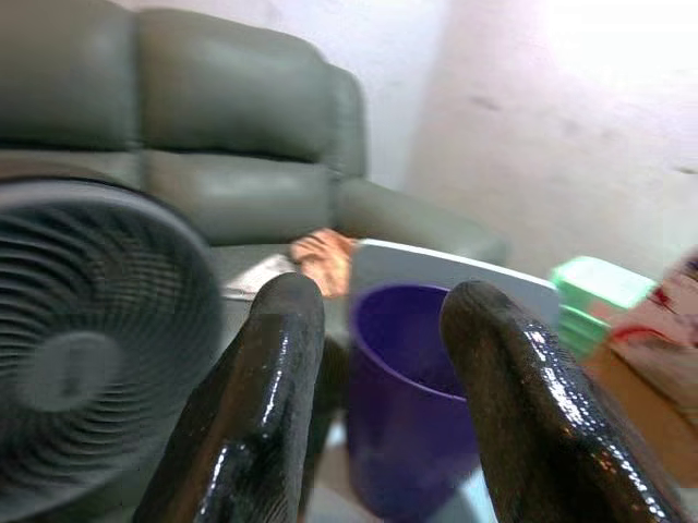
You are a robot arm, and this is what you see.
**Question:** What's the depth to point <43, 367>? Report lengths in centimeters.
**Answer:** I'd estimate 29.4 cm.

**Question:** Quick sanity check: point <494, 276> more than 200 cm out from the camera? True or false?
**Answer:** false

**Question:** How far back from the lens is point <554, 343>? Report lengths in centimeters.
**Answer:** The camera is 6.9 cm from point <554, 343>.

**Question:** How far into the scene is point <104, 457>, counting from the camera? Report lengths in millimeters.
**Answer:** Close to 354 mm.

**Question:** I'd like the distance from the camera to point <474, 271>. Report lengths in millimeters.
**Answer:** It's about 784 mm away.

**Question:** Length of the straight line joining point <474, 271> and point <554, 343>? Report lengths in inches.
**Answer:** The distance is about 29.1 in.

